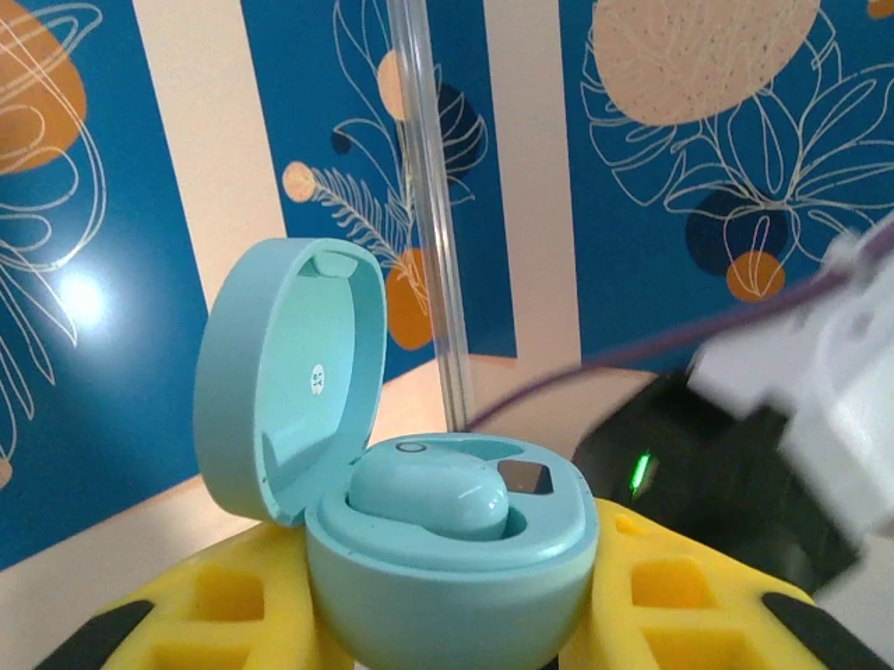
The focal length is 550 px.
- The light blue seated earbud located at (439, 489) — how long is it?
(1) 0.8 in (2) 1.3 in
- (1)
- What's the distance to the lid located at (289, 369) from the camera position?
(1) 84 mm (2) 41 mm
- (1)
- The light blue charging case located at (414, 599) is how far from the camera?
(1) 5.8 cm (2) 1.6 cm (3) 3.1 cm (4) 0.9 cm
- (1)
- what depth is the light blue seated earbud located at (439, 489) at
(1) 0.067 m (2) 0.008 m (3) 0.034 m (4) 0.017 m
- (1)
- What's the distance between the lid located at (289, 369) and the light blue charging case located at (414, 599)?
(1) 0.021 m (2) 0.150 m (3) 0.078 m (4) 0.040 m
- (4)
